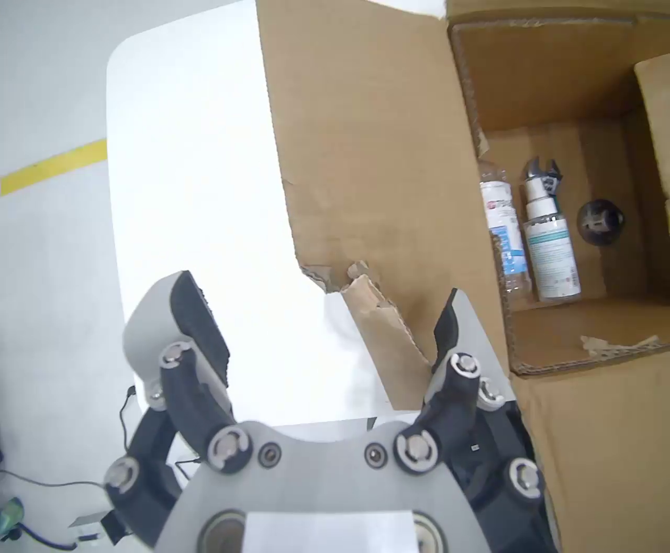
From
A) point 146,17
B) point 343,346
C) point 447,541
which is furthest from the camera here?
point 146,17

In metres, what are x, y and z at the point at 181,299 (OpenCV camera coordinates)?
(-0.055, 0.008, 0.095)

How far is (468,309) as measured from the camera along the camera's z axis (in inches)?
4.17

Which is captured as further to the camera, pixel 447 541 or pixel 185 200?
pixel 185 200

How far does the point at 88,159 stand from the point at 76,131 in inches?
6.76

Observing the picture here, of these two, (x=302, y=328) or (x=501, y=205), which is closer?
(x=501, y=205)

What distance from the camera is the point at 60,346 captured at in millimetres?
1037

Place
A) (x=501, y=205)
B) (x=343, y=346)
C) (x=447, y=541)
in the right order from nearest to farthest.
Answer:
1. (x=447, y=541)
2. (x=501, y=205)
3. (x=343, y=346)

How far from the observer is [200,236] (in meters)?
0.34

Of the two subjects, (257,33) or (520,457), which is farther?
(257,33)

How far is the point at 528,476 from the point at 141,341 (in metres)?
0.12

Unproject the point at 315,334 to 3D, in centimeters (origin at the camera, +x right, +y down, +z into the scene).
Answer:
(-1.3, 7.1, 32.1)

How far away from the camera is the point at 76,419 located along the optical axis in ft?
3.38

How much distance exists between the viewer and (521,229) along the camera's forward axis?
11.27 inches

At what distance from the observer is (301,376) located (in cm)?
32.3

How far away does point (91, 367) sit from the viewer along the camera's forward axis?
1021mm

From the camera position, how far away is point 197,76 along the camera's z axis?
333mm

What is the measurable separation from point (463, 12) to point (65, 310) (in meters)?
1.56

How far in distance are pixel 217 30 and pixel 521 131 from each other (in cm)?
42.8

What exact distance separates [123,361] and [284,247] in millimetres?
1113

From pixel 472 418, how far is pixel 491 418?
0.01m

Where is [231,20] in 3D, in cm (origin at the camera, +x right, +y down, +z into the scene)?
(-13.3, -36.6, 32.7)

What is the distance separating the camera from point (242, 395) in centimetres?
33.2
